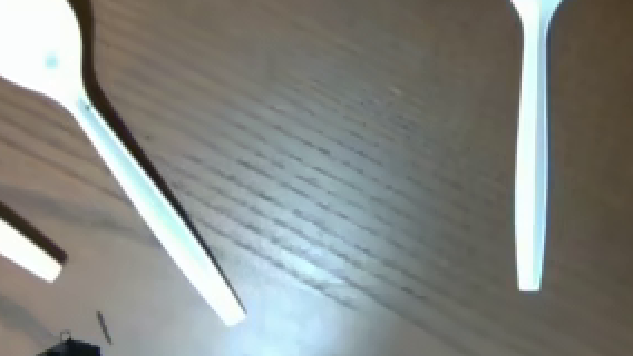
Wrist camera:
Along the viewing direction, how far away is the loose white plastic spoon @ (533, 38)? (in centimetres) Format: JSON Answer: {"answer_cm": 24.1}
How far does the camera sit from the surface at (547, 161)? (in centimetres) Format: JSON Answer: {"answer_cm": 25.5}
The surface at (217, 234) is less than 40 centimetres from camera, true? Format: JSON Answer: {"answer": true}
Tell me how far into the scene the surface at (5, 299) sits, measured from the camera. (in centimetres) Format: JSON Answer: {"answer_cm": 30.2}
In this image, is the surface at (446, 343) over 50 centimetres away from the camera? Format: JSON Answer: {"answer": false}
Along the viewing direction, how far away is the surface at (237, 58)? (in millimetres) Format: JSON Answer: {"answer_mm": 263}
